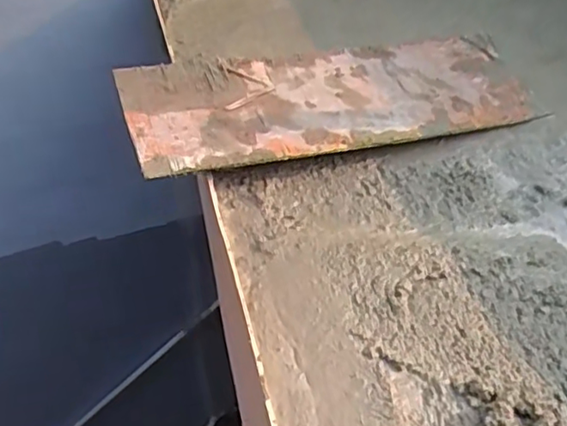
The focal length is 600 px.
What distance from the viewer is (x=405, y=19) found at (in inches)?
60.76

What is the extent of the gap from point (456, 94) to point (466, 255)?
1.407 feet

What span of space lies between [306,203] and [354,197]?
86mm

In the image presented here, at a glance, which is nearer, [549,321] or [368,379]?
[368,379]

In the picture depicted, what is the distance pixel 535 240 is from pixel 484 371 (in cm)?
32.2

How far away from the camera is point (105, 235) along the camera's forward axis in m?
2.301

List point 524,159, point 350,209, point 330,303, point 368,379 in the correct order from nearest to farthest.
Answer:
point 368,379, point 330,303, point 350,209, point 524,159

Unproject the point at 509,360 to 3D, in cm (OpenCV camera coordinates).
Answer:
(30.1, 19.6, 80.5)

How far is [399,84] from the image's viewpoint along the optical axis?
1233mm

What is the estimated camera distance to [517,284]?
90.5cm

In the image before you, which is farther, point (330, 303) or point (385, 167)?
point (385, 167)

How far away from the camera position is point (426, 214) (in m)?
1.021

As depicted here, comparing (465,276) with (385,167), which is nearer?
(465,276)

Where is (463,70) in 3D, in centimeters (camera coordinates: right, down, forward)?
(39.3, -31.0, 131.8)

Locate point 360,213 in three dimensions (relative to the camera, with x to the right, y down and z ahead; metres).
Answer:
(0.129, 0.001, 1.016)

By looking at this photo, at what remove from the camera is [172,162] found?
3.146 ft

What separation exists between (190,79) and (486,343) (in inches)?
28.30

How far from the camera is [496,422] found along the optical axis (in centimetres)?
71.9

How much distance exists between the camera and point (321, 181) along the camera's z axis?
1.068m

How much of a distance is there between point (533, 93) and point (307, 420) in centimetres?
86.9

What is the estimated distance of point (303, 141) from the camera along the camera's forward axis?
1.053 m

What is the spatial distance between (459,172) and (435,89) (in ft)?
0.742

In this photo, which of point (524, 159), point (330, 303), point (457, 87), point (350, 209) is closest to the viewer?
point (330, 303)
